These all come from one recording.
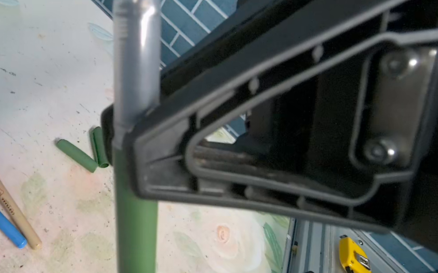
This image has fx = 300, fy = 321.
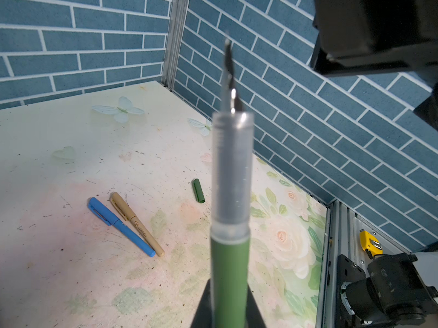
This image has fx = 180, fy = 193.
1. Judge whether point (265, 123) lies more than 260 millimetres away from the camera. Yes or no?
Yes.
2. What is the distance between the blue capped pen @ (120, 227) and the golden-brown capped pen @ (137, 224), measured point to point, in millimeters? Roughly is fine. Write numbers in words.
Twenty-five millimetres.
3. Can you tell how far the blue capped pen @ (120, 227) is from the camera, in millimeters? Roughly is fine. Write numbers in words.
Two hundred ninety-seven millimetres.
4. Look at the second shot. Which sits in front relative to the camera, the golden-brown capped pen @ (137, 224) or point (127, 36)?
The golden-brown capped pen @ (137, 224).
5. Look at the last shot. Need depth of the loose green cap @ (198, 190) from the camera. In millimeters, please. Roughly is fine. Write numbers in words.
Four hundred millimetres.
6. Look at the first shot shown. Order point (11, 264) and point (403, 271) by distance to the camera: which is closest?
Point (11, 264).
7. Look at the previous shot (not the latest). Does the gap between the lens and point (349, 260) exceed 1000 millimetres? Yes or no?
No.
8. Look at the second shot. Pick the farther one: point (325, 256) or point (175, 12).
Point (175, 12).
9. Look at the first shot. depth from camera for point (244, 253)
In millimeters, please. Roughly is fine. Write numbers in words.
Four hundred sixty-one millimetres.
